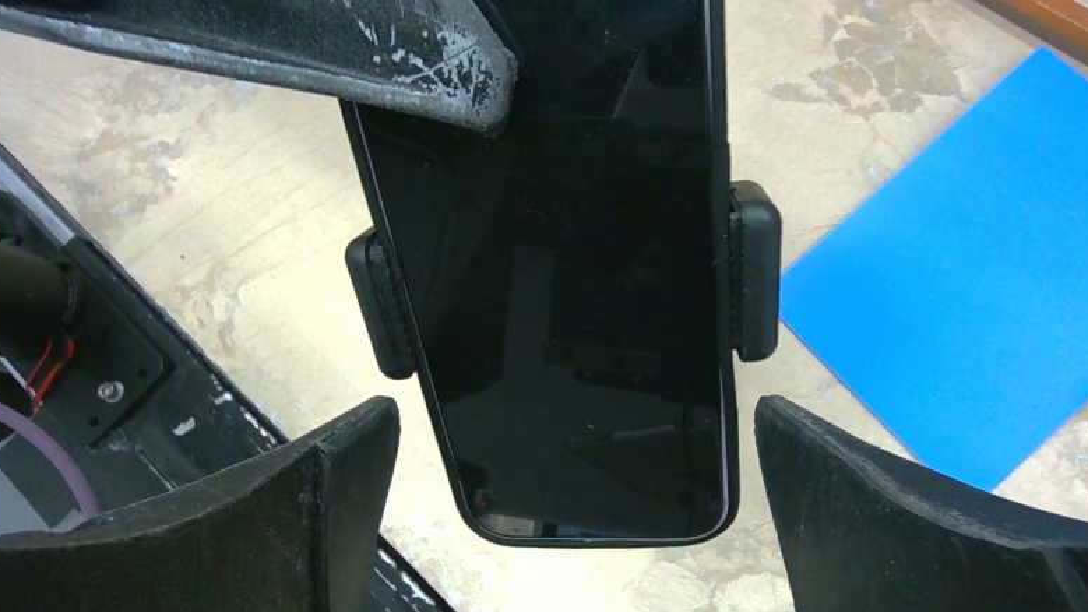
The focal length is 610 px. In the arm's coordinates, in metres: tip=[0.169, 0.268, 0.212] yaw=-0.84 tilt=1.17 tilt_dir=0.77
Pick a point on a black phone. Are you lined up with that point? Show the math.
Black phone: at (544, 245)
Going straight down, the gripper lands at: (576, 407)
Gap right in the picture ≈ -0.003 m
Gap up in the picture ≈ 0.028 m
Picture right, in the arm's axes = (cos(yaw), sin(yaw)) = (cos(-0.84), sin(-0.84)) = (0.667, -0.745)
Picture up, in the arm's axes = (-sin(yaw), cos(yaw)) = (0.745, 0.667)
Move = gap right · picture right + gap up · picture up = -0.003 · (0.667, -0.745) + 0.028 · (0.745, 0.667) = (0.019, 0.021) m
Goal = tip + move = (0.169, 0.268) + (0.019, 0.021) = (0.188, 0.289) m
Length of the move = √(0.019² + 0.021²) = 0.028 m
Lined up (within 0.02 m)? 0.028 ≥ 0.02, so no
